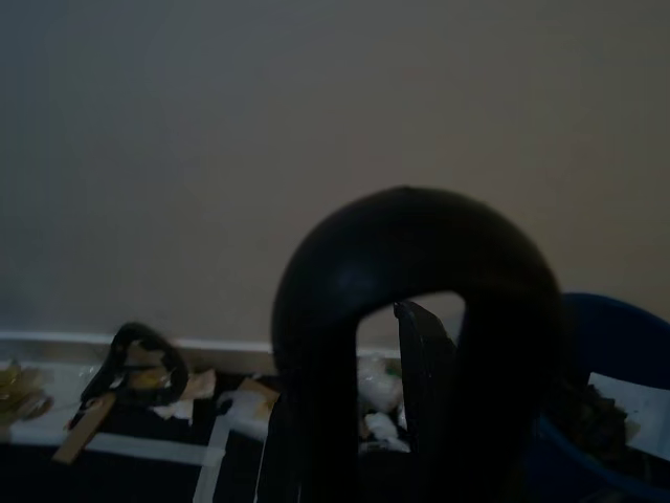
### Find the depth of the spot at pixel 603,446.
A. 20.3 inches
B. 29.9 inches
A.

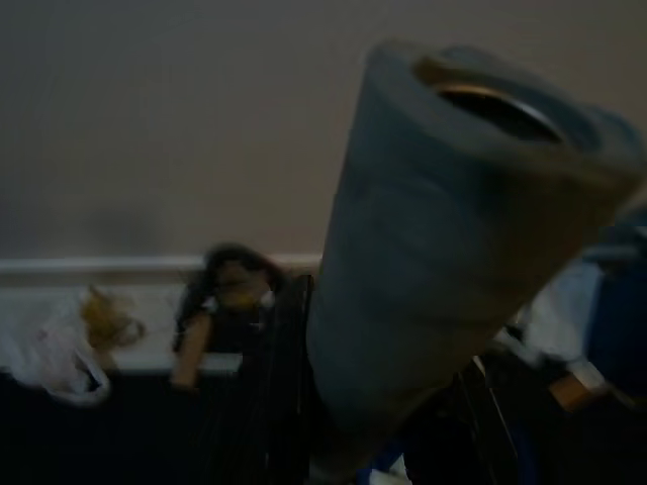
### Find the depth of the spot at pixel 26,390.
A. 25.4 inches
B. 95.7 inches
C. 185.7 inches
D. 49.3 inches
A.

